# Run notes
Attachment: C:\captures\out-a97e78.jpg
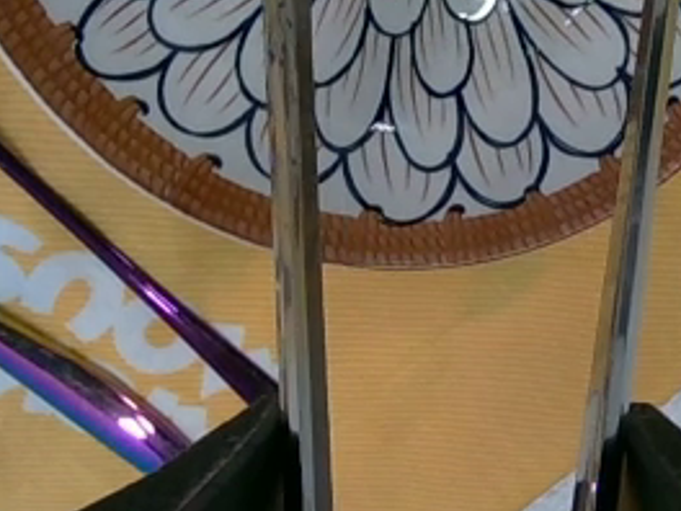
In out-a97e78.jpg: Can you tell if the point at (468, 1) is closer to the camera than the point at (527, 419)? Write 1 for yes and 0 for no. 1
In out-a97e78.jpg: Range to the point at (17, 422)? 31.0 cm
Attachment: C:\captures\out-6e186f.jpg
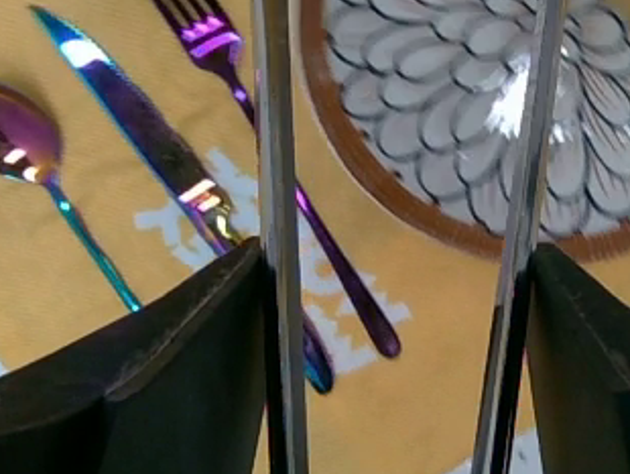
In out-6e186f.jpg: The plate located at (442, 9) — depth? 32.3 cm
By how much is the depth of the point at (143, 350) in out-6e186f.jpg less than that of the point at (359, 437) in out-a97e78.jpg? 21.9 cm
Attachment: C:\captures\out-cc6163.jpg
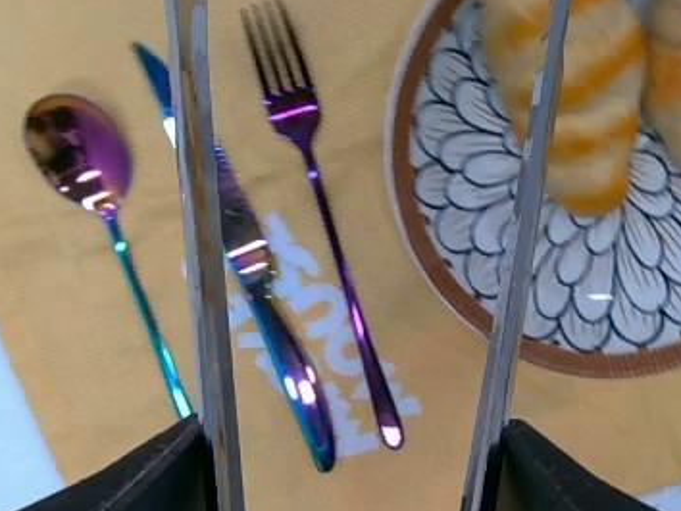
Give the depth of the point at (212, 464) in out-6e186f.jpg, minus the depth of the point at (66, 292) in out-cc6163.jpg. -24.7 cm
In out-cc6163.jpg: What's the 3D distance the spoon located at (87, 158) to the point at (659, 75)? 24.3 cm
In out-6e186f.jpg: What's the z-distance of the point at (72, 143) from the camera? 36.5 cm
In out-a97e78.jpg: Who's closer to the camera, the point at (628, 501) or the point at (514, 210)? the point at (628, 501)
